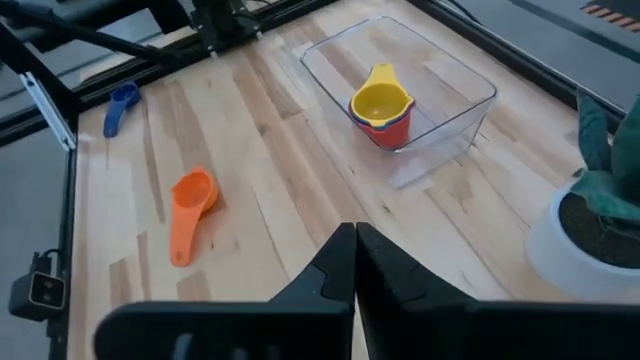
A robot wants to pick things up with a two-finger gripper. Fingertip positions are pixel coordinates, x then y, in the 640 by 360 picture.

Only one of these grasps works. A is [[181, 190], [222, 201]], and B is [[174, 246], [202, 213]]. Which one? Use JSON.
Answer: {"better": "A", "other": "too_narrow"}

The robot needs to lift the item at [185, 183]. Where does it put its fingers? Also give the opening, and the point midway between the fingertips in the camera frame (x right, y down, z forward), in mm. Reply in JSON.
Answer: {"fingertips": [[171, 216], [217, 217]], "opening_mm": 74, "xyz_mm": [-186, 50, 456]}

